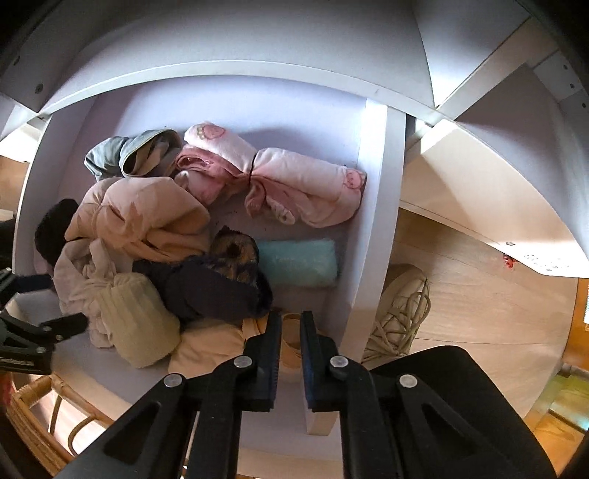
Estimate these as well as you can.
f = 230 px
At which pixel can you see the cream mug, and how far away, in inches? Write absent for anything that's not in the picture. absent
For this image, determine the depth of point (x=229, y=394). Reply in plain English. 2.4 inches from the camera.
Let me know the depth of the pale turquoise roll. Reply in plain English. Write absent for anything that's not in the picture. I'd estimate 6.5 inches.
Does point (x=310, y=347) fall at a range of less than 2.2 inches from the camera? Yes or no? no
